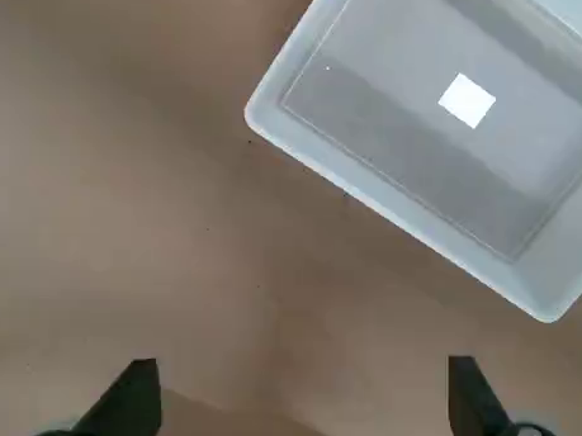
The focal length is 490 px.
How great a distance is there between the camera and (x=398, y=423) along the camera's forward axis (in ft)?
1.878

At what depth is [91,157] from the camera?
0.508 meters

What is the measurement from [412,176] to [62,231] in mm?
367

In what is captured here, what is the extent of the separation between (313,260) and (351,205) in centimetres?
7.2

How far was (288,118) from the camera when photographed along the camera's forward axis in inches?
18.25

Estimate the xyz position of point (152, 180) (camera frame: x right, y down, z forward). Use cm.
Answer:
(-13.9, -3.9, 51.0)

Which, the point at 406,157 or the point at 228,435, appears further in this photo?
the point at 228,435

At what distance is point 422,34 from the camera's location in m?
0.439

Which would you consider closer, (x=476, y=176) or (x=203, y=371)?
(x=476, y=176)

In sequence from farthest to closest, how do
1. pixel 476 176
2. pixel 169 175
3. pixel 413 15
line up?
pixel 169 175 > pixel 476 176 > pixel 413 15

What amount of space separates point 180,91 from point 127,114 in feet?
0.192

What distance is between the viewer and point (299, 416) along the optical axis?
0.581 m

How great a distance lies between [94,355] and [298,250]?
264mm

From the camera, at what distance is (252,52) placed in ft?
1.513

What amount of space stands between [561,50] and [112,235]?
48.3cm

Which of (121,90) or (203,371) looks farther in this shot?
(203,371)

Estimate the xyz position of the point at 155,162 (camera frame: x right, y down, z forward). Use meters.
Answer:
(-0.135, -0.056, 0.504)

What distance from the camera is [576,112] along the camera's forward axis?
44.6 cm

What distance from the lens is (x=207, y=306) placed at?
54.8cm

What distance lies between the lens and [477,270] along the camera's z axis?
1.389 feet

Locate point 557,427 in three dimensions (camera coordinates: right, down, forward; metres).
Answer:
(0.309, 0.244, 0.556)

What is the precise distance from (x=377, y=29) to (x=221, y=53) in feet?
0.489

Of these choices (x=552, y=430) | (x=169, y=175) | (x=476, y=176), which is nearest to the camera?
(x=476, y=176)
